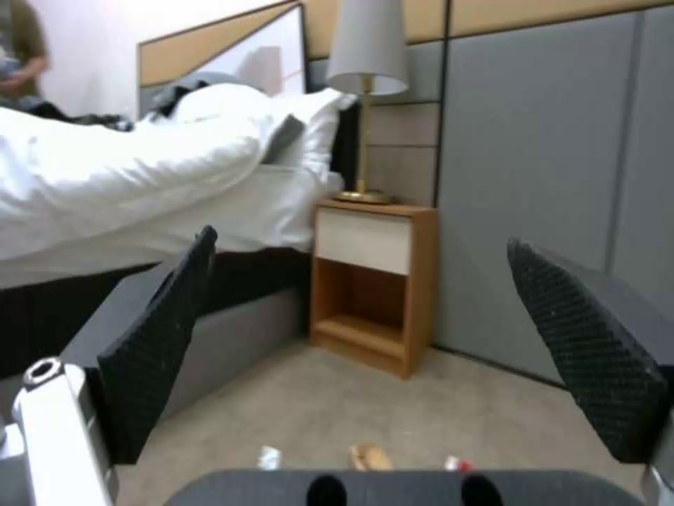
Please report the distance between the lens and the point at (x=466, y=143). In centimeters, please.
Approx. 127.3 cm

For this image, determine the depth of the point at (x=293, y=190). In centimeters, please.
Approx. 120.3 cm

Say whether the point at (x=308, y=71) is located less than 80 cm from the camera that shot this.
No

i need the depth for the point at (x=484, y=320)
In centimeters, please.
Approx. 128.8 cm

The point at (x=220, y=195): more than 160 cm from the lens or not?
No

